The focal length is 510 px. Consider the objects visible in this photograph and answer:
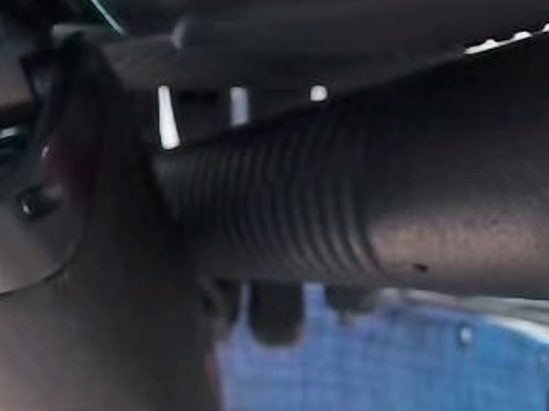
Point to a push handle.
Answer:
[450,205]

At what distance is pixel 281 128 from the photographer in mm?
75

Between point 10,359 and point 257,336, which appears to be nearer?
point 10,359

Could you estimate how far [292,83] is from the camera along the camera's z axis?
0.300 ft

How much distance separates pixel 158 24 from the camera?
0.059 metres

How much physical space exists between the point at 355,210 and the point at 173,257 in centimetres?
2.6

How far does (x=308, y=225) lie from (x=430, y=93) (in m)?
0.022

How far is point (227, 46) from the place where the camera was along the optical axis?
0.209 feet

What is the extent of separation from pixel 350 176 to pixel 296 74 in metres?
0.030

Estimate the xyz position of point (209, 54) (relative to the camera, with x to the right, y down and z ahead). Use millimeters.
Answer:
(-10, -22, 74)

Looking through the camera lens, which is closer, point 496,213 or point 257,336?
point 496,213

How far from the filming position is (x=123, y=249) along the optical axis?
61mm

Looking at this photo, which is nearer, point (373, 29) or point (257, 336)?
point (373, 29)

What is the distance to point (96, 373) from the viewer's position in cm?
6.2

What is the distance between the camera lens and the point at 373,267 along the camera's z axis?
2.65 inches

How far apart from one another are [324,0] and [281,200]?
0.026 metres

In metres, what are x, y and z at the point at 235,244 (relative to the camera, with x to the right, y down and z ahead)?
(-0.006, 0.006, 0.076)

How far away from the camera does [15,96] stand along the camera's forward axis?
5.5cm
